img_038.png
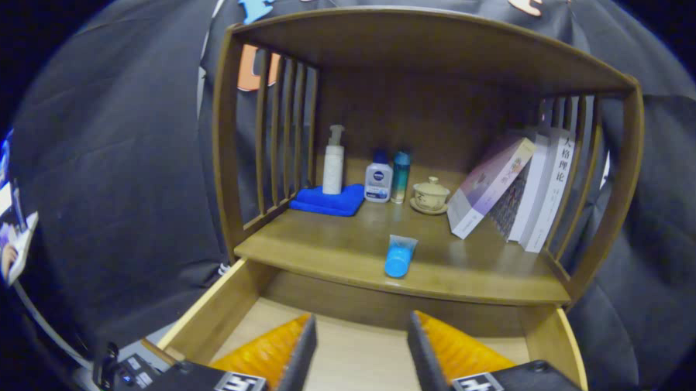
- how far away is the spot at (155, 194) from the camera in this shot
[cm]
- 83.8 cm
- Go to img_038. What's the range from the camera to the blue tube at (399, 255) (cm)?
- 30.1 cm
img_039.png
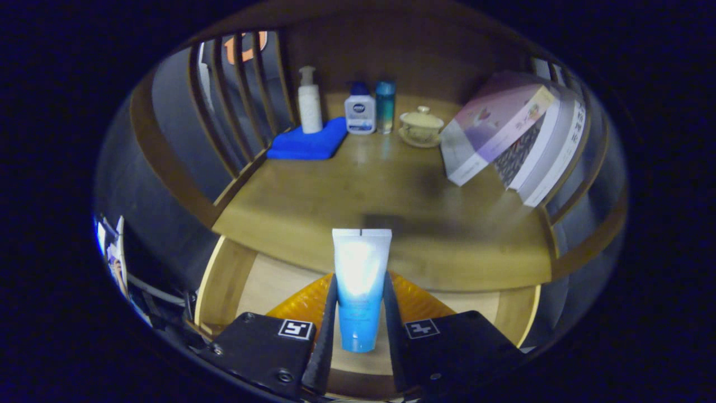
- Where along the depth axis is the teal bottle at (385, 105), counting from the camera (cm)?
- 29.3 cm
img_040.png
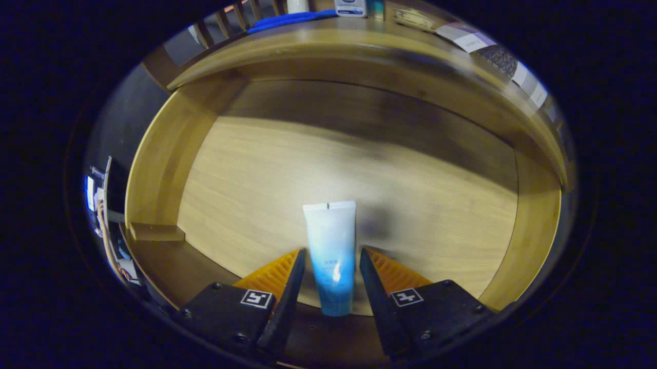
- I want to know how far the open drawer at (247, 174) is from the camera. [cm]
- 16.8 cm
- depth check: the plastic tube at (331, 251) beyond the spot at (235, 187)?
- no
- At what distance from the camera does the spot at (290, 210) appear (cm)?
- 15.9 cm
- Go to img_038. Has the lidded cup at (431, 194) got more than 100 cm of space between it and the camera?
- no
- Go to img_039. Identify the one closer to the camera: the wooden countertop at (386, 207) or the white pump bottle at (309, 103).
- the wooden countertop
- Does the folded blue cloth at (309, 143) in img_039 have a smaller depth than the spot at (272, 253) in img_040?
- no
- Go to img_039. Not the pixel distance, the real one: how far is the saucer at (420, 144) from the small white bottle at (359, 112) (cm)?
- 13.3 cm
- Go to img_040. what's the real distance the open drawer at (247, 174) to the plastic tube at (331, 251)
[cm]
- 13.0 cm
